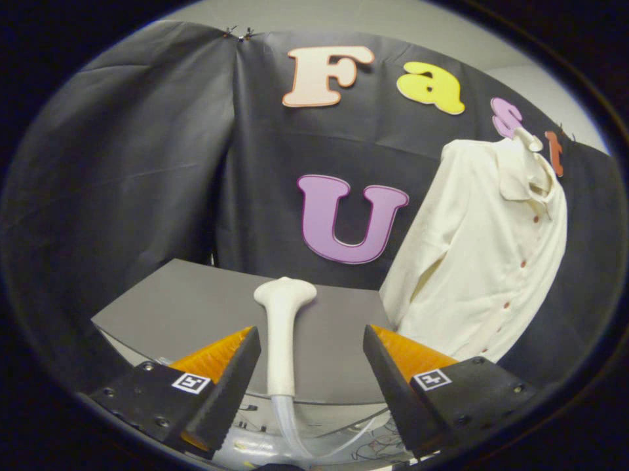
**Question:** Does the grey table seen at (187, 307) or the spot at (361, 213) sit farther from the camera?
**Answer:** My answer is the spot at (361, 213).

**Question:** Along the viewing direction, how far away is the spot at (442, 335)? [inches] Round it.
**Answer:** The spot at (442, 335) sits about 12 inches away.

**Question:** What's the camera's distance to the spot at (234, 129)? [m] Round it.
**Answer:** I'd estimate 0.53 metres.

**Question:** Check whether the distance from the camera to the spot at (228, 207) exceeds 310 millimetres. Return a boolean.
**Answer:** true

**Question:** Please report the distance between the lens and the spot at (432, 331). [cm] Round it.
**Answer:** Close to 30 centimetres.

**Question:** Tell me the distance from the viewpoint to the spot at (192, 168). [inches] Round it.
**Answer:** The spot at (192, 168) sits about 19 inches away.

